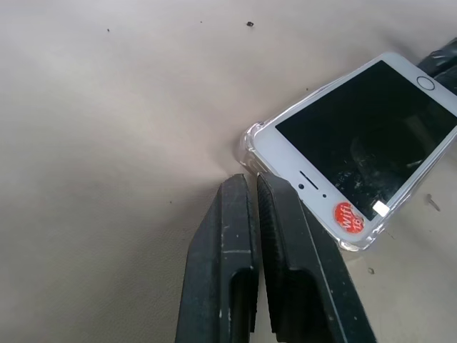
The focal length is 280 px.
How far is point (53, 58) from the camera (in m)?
0.118
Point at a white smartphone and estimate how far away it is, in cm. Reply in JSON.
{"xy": [354, 146], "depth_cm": 11.6}
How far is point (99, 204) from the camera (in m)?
0.093
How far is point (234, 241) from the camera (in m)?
0.062
